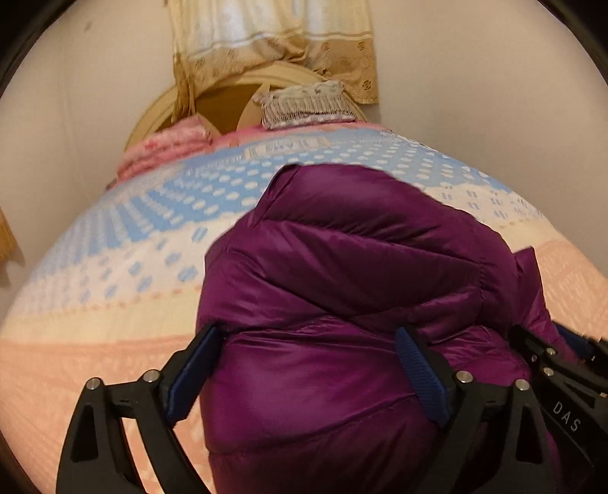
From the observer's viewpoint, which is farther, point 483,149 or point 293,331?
point 483,149

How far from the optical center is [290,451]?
69mm

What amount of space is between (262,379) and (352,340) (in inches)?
1.77

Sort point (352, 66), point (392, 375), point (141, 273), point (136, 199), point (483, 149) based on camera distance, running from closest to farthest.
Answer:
point (392, 375) < point (141, 273) < point (136, 199) < point (483, 149) < point (352, 66)

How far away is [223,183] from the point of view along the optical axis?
1.763 ft

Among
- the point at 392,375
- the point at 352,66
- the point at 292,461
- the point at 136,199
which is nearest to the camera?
the point at 292,461

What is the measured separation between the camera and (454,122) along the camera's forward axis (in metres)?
1.243

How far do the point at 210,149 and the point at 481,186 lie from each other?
1.135m

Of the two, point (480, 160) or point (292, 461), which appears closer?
point (292, 461)

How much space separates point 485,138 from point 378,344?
65.96 inches

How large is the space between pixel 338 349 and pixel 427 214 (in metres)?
0.077

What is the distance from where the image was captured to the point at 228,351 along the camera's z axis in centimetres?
10.2

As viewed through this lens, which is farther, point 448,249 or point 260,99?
point 260,99

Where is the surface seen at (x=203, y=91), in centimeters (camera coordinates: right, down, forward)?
(-68.6, -112.8, 113.9)

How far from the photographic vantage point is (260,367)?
3.70 inches

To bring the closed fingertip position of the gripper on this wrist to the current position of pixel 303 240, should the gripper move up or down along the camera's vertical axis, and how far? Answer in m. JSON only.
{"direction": "up", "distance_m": 0.045}

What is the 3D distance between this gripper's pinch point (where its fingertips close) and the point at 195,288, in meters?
0.185

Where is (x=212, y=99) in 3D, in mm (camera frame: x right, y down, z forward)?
(-636, -1091, 1211)

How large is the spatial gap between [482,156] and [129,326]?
6.019 ft

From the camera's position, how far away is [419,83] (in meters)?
1.296

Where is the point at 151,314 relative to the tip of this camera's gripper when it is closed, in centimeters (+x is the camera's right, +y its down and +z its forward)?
(-18.5, 2.8, 10.0)

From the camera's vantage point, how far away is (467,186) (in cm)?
41.0

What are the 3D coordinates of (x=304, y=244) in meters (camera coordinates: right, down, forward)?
(-0.001, -0.008, 0.113)

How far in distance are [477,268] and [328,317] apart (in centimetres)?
8.2

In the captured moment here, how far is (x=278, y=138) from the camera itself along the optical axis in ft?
3.084

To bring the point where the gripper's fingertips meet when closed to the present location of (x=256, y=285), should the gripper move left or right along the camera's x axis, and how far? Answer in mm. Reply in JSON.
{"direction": "left", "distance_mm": 25}

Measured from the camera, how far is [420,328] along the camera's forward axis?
0.338 ft
